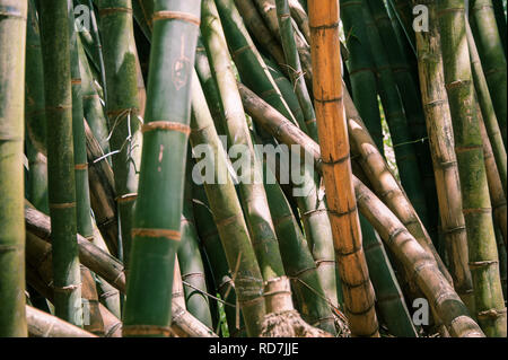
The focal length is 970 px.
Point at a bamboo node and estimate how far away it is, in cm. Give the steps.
Position in the image: (146, 330)
Edge pixels: (122, 330), (172, 331)
Size in the image = √((172 - 122)² + (331 - 330)²) = 50 px
Real size ≈ 11.0 cm
Depth = focal length × real size / size in the image = 970 × 11.0 / 50 = 213.4 cm
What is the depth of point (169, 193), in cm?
217.0
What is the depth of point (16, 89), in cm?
227.0
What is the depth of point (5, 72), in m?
2.26
